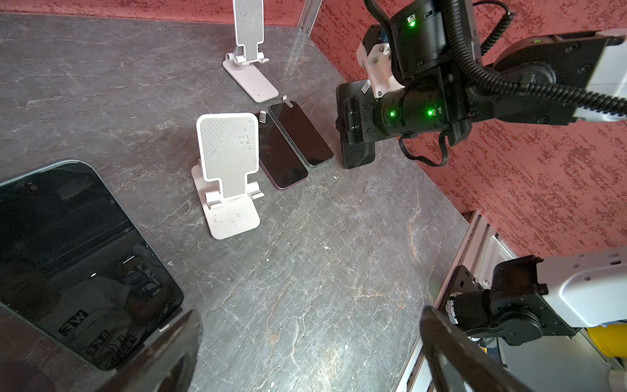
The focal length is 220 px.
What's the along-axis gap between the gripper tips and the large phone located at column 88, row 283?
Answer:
Looks like 4.7 centimeters.
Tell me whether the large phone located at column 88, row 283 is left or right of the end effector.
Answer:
Confirmed: left.
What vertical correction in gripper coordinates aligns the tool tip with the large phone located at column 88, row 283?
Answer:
Move 3.3 centimeters down.
